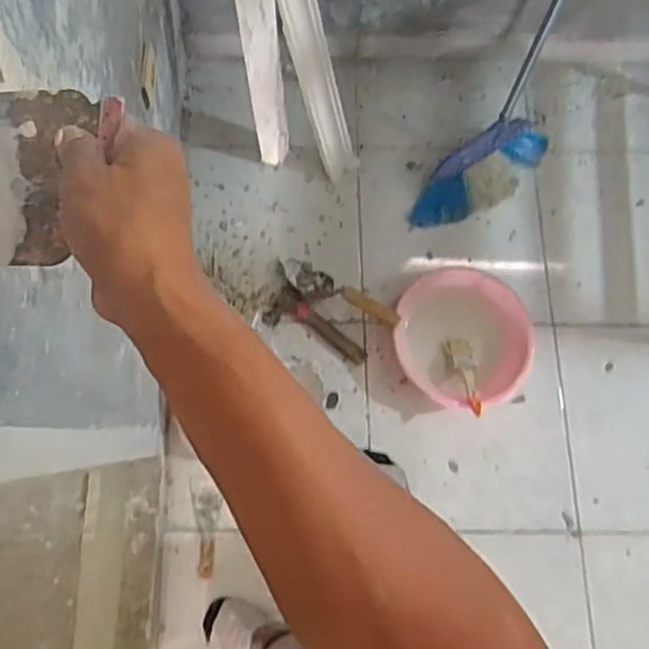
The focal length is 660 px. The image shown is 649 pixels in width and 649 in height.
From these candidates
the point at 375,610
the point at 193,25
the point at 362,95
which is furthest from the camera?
the point at 362,95

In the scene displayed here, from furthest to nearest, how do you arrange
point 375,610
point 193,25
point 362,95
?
point 362,95 > point 193,25 > point 375,610

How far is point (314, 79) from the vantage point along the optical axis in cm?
120.5

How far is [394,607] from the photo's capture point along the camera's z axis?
0.301 m

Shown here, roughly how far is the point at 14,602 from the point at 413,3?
1.408m

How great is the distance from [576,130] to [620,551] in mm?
886

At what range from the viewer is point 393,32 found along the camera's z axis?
1.405m

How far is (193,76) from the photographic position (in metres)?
1.468

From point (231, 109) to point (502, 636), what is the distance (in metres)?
1.315

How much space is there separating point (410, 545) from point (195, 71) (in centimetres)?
138.2

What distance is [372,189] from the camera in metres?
1.477

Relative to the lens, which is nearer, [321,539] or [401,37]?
[321,539]

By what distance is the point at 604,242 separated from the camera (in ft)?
4.982

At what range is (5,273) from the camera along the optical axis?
0.448 meters

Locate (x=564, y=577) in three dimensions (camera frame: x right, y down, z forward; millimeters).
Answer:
(461, 477, 1420)

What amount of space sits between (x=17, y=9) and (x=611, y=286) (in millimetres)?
1371

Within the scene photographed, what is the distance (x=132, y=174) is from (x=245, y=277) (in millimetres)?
1119

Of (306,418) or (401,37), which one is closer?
(306,418)

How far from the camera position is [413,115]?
1.517 metres

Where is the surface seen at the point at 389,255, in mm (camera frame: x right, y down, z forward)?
(143, -161, 1487)

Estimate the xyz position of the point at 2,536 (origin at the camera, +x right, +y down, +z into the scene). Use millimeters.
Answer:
(-627, 405, 1316)

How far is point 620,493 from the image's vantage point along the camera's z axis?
143.3 cm

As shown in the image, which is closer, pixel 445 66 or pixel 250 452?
pixel 250 452
